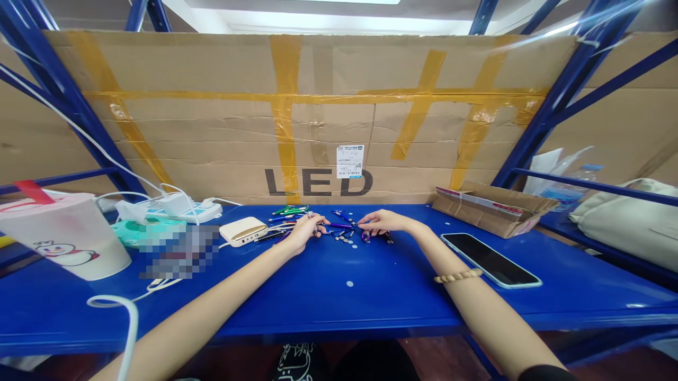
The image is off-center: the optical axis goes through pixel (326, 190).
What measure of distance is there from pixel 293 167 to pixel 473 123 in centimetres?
50.4

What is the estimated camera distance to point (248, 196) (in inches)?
21.76

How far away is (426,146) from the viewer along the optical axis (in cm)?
46.9

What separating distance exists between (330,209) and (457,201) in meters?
0.365

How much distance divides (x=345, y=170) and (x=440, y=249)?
1.105 ft

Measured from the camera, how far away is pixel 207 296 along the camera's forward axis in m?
0.212

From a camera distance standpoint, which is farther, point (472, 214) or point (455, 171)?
point (455, 171)

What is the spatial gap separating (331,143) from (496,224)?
484mm

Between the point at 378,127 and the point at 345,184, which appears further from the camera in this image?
the point at 345,184

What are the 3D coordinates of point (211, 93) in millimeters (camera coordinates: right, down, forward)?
(-266, -299, 387)

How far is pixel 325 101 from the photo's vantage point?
404 mm

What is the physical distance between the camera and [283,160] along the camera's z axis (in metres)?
0.482

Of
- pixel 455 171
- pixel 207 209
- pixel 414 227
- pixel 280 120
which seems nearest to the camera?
pixel 414 227

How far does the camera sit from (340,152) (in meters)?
0.468

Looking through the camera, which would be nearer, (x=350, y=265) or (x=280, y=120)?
(x=350, y=265)

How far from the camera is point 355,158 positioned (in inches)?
18.81

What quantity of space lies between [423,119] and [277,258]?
52.4 cm

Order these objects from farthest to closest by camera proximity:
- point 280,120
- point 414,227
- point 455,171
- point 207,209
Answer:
point 455,171, point 207,209, point 280,120, point 414,227

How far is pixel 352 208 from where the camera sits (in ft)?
1.805

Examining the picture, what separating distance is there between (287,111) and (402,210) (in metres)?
0.506

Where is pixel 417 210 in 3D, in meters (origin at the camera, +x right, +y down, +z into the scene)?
(0.301, 0.082, 0.548)

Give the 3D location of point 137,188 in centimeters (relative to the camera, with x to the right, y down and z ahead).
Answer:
(-57.1, -1.0, 50.6)

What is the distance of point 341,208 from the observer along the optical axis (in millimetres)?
553
